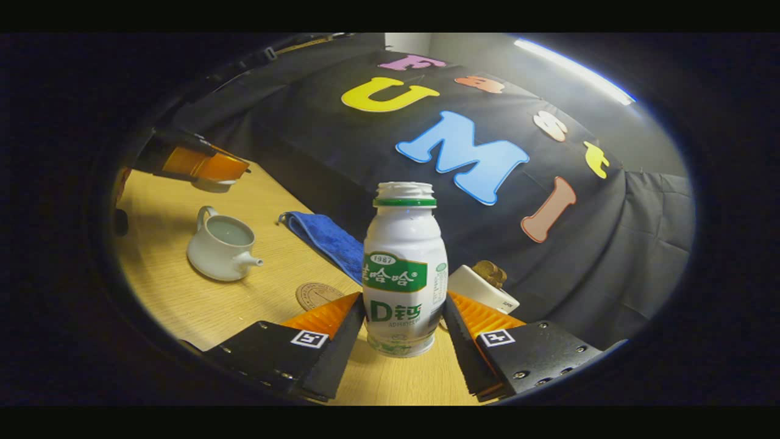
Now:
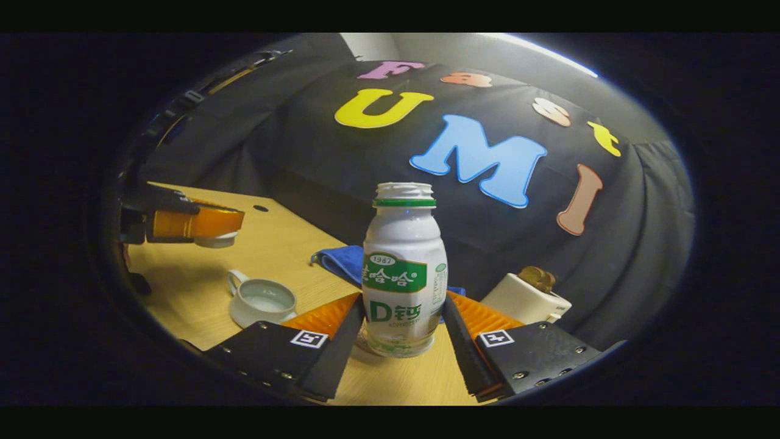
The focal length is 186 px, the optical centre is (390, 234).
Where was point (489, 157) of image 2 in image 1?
[471, 154]
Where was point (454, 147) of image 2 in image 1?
[441, 140]
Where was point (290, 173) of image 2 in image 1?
[282, 141]
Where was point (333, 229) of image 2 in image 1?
[304, 197]
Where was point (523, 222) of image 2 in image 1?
[486, 219]
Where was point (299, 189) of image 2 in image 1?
[286, 157]
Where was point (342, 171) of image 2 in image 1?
[330, 145]
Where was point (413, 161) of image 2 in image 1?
[399, 146]
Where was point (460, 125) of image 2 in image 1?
[455, 122]
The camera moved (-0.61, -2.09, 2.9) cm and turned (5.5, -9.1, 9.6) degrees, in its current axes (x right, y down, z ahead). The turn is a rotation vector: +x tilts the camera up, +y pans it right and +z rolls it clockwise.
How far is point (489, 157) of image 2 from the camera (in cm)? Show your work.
Same point in image 1: (471, 154)
Lens distortion: too large to triangulate
Depth by eye ~ 41.2 cm
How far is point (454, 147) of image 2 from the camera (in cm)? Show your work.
Same point in image 1: (441, 140)
Lens distortion: too large to triangulate
Depth by eye ~ 43.3 cm
